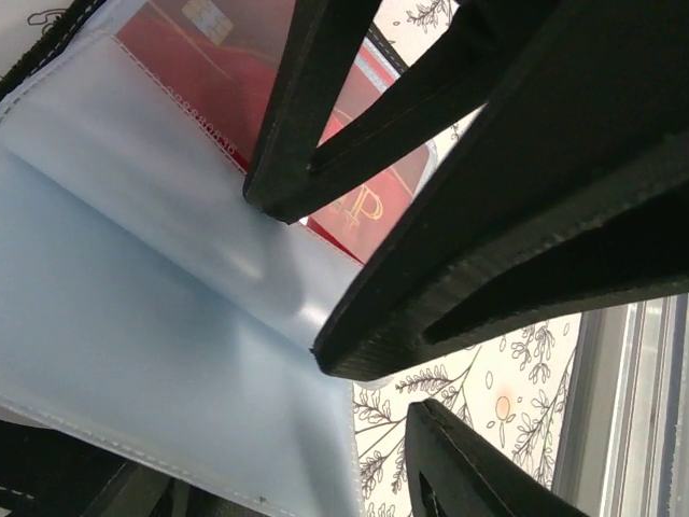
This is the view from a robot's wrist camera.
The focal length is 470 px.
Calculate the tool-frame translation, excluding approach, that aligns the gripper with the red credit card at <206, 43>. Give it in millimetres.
Left: 22 millimetres, up: 71 millimetres.

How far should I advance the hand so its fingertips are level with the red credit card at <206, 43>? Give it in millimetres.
Approx. 44 millimetres.

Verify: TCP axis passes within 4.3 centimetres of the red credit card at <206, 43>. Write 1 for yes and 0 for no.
0

